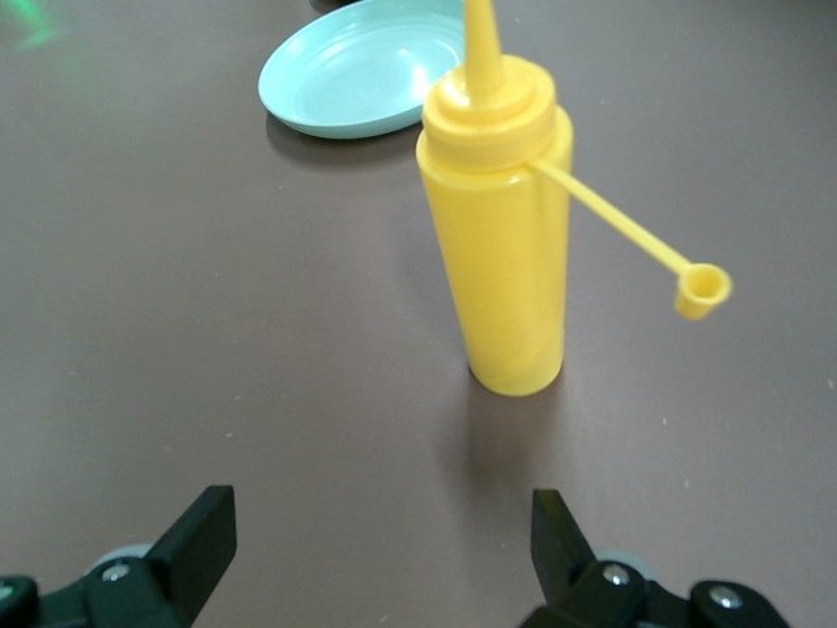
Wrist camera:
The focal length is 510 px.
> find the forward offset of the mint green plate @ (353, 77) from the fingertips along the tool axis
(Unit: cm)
30.1 cm
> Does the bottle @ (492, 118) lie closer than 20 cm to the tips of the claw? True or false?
True
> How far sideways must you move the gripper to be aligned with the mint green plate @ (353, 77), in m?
Left: 0.045 m
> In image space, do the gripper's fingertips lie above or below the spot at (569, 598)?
Above
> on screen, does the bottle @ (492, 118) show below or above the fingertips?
Above
